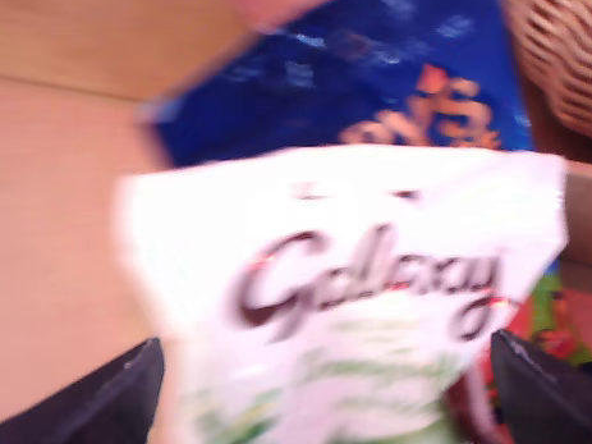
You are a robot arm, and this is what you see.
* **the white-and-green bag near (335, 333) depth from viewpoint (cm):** 13.3
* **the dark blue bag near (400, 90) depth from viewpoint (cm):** 15.1
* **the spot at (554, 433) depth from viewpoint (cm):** 10.3
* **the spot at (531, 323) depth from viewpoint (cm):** 16.3
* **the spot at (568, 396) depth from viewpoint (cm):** 9.8
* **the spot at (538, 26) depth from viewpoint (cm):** 19.3
